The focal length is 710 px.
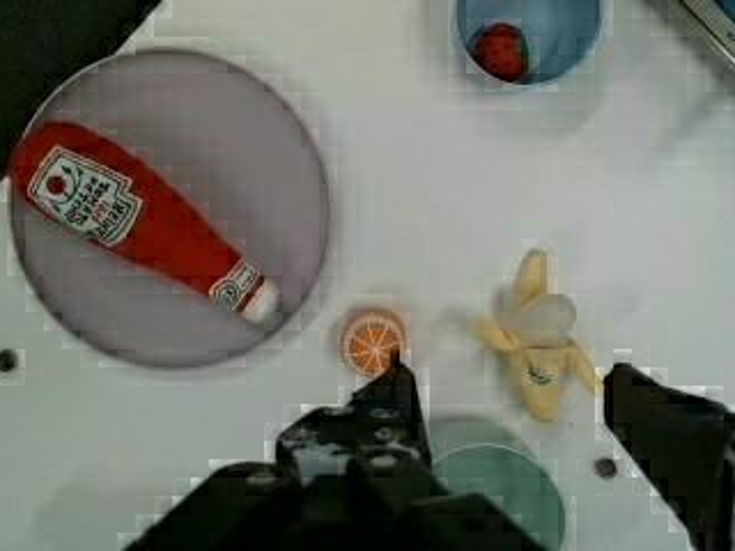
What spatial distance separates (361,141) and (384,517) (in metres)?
0.519

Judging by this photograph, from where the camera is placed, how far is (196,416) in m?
0.584

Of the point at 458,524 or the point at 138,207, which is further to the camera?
the point at 138,207

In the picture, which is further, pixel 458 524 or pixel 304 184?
pixel 304 184

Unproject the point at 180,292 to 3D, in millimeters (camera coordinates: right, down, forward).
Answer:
(-153, 14, 580)

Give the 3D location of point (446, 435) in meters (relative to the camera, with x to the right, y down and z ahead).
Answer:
(0.065, 0.131, 0.584)

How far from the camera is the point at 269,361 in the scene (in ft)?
1.921

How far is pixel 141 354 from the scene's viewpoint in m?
0.577

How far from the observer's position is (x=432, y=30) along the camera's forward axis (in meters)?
0.594

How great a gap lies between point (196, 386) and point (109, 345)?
0.077m

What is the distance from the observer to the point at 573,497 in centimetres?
58.2

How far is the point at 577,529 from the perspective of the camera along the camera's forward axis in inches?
22.89

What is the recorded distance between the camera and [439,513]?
87 millimetres

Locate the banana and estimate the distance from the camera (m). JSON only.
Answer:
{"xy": [543, 354], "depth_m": 0.568}

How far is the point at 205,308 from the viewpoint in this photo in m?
0.580

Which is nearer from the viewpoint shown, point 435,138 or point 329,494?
point 329,494

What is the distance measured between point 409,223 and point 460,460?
0.647ft

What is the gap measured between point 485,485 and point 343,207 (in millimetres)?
255
